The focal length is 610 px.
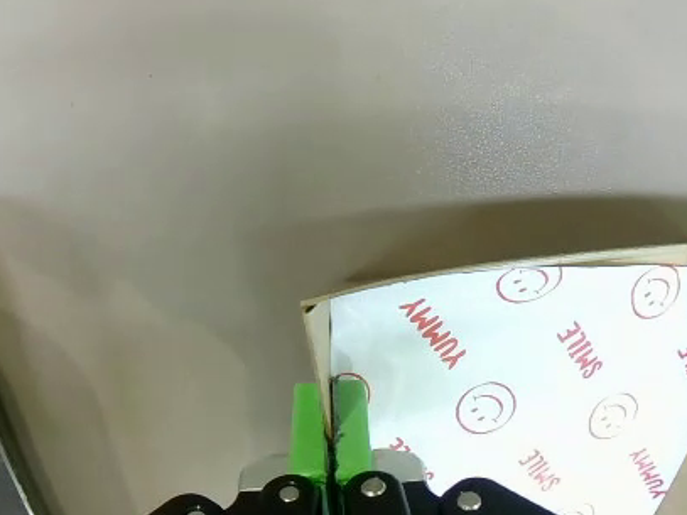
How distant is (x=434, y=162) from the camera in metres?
0.148

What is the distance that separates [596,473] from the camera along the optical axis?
17.6 centimetres

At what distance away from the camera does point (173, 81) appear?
0.138 m

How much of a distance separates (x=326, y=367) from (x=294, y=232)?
3.4 centimetres

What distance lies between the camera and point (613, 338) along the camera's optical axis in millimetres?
157

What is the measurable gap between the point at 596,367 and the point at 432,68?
93mm

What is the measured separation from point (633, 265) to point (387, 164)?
2.80 inches

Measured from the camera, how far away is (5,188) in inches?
5.65

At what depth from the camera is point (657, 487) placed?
18.1cm

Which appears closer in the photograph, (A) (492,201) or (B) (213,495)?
(A) (492,201)

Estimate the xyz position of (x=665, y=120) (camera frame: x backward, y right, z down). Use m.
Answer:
(-0.147, 0.088, -0.036)

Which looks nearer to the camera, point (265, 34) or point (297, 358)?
point (265, 34)

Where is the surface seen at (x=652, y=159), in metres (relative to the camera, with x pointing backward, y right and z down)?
(-0.150, 0.084, -0.026)

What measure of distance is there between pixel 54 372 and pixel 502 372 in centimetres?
12.6

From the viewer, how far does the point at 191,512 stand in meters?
0.095

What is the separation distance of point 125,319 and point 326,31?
0.091 m

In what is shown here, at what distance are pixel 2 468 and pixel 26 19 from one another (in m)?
0.137

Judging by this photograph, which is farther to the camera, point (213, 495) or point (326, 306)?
point (213, 495)

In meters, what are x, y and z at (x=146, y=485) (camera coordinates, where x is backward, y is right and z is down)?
(-0.175, -0.061, 0.072)

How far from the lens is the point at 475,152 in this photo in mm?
147

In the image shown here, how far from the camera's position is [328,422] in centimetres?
12.8
